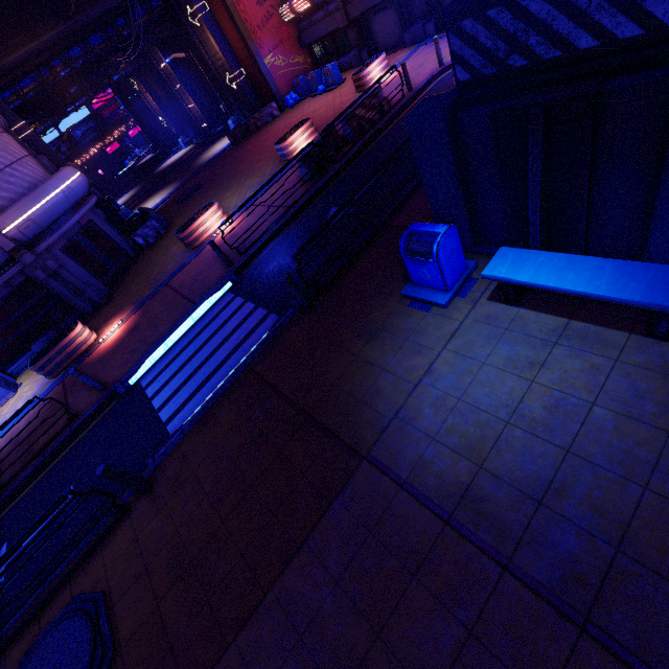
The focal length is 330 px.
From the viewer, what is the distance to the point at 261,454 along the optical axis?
5.96 meters

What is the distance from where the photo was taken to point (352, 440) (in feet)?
17.4

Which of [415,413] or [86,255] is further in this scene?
[86,255]

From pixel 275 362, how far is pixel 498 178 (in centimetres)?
537

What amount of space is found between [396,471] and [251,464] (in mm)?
2673

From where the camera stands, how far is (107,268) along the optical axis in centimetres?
1659

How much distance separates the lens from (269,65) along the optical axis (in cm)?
2311

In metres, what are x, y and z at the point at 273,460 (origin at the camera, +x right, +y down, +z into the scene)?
(-1.05, 2.17, 5.76)

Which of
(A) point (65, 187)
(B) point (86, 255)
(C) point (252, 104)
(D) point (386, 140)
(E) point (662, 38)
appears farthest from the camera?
(C) point (252, 104)

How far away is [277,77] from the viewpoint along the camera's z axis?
2372cm

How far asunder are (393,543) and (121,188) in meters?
50.4

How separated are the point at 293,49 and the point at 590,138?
2739 cm

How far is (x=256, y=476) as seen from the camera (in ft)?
18.7

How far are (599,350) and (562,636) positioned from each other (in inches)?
127

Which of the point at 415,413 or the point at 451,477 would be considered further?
the point at 415,413

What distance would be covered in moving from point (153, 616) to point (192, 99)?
3692cm

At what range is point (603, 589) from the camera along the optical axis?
10.3 feet

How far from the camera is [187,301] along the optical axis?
11.5 meters

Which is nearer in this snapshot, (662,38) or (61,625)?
(662,38)

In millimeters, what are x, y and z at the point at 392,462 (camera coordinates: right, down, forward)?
(831, 1835, 4793)

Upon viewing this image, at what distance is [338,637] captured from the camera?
3830 millimetres

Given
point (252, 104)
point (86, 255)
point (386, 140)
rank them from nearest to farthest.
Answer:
point (386, 140), point (86, 255), point (252, 104)

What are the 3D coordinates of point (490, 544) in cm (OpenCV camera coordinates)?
(174, 233, 372)
